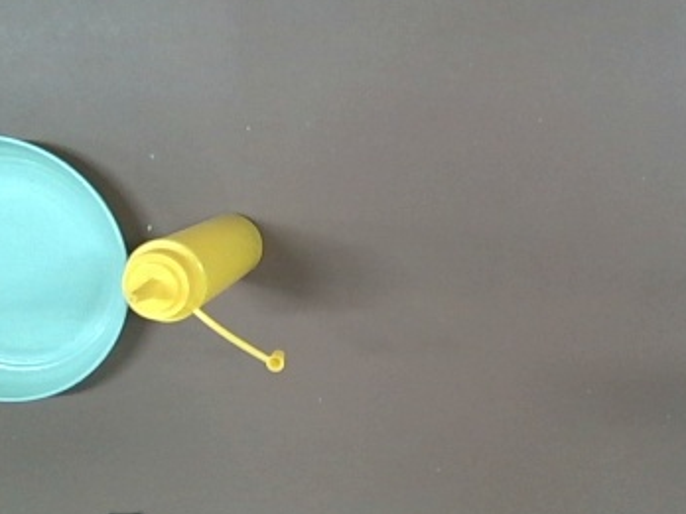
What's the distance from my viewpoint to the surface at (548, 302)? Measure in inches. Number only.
21.7

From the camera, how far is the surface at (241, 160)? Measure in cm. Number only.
56.5

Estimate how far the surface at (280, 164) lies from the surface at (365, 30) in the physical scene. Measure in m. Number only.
0.113

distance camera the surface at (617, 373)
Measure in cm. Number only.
55.4

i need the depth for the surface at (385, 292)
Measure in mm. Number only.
567

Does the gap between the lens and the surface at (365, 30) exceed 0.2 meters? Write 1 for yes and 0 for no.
1

